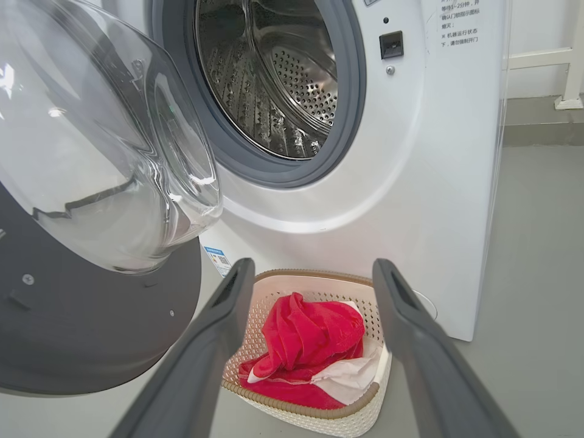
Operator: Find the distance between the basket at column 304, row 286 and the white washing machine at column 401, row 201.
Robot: 26.9 cm
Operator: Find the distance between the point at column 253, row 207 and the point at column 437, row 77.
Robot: 37.5 cm
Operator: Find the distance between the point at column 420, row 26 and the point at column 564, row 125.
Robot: 91.9 cm
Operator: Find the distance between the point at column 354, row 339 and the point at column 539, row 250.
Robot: 46.7 cm
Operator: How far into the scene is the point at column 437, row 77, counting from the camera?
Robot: 28.2 cm
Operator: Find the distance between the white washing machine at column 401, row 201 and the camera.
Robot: 38.0 cm
